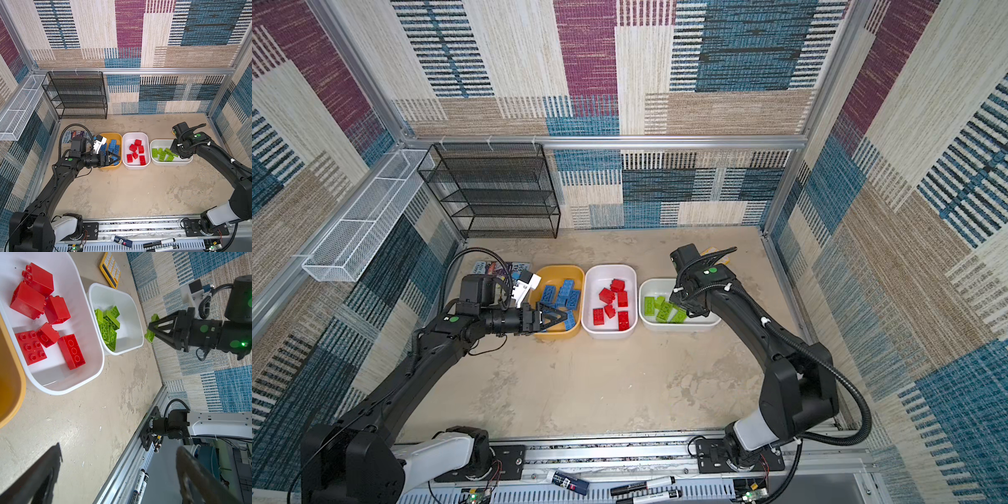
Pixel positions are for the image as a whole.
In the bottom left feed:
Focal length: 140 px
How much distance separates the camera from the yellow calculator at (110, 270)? It's about 0.478 metres away.
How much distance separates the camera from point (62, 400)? It's about 0.278 metres away.
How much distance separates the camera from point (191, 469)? It's about 0.078 metres away.
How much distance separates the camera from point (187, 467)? It's about 0.082 metres away.
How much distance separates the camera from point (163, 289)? It's about 0.690 metres away.
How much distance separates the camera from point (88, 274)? It's about 0.401 metres away.
